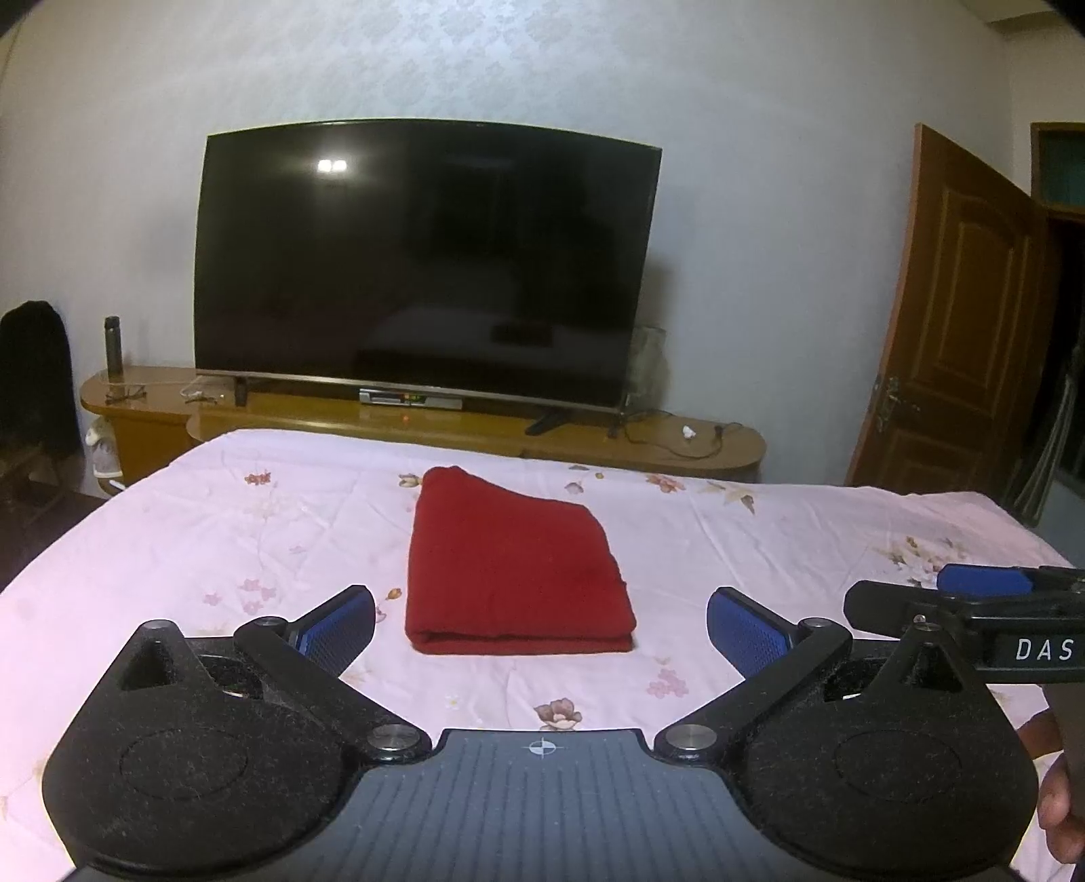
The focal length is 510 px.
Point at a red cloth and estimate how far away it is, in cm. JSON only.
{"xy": [516, 568], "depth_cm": 49.9}
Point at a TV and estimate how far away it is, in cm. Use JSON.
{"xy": [428, 264], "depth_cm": 110.8}
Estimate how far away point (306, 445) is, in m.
0.76
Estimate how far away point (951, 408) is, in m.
1.45
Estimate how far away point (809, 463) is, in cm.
168.6
